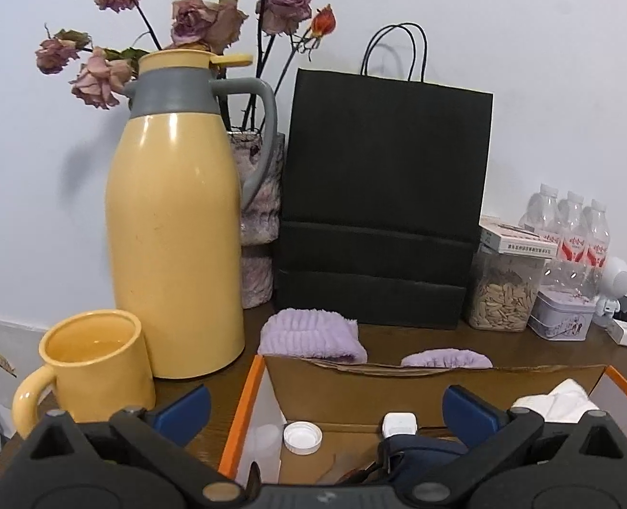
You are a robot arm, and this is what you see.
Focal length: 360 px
### camera to the yellow thermos at [174, 226] distance pls
Give it in m.
0.290 m.

### distance from the orange cardboard box at [244, 413] to the black paper bag at [385, 197], in m?
0.326 m.

### What's the camera's distance to the black paper bag at [385, 197], in m?
0.439 m.

### What's the length of the vector from the white cap at [302, 437] to the yellow thermos at [174, 226], in m?
0.203 m.

